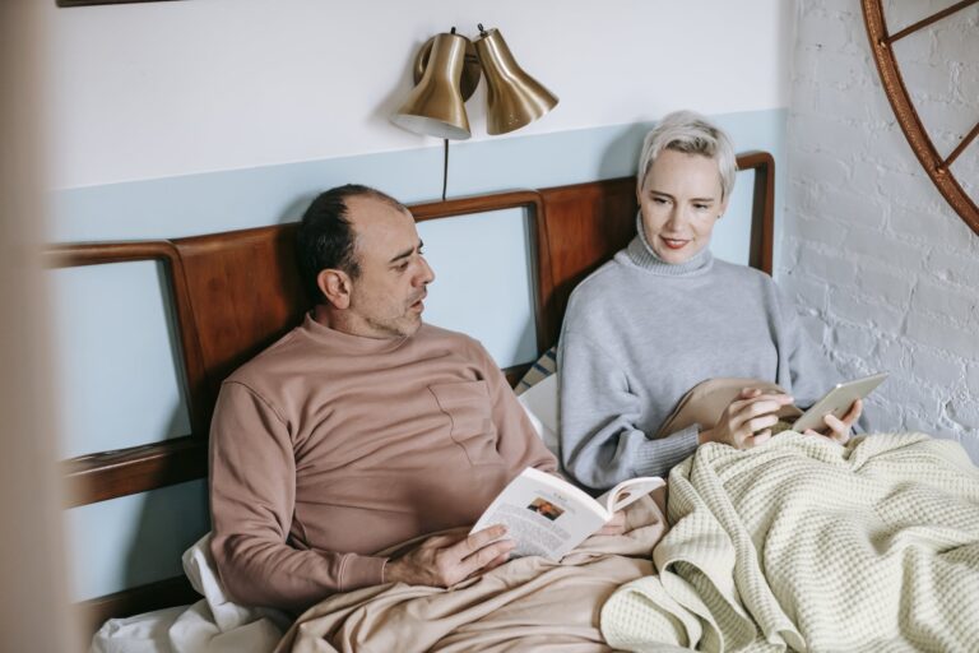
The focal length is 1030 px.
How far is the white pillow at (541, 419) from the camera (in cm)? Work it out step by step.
Edge pixels: (555, 373), (556, 457)
Actual size ~ 17.2 cm
Size in the image = sqrt((556 - 555)**2 + (457 - 373)**2) = 84 px
Distance = focal length * actual size / size in the image = 1030 * 17.2 / 84 = 210.9 cm
